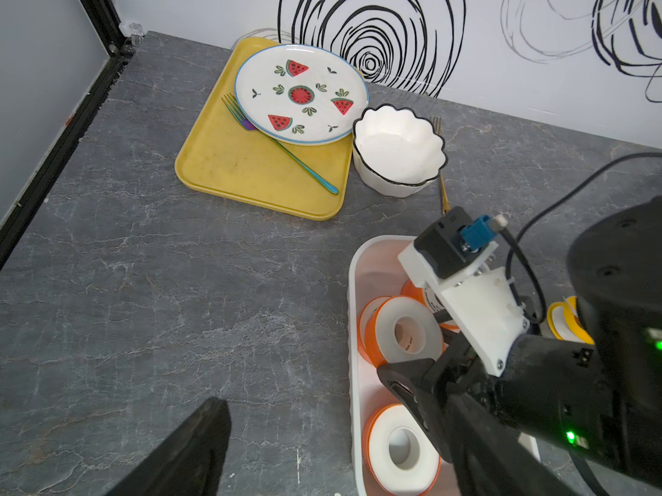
closest to lens, the surface at [518, 303] or the surface at [158, 182]: The surface at [518, 303]
closest to lens, the surface at [262, 61] or the surface at [46, 440]: The surface at [46, 440]
closest to lens, the surface at [237, 275] or the surface at [215, 66]: The surface at [237, 275]
depth reading for the surface at [275, 76]: 458 millimeters
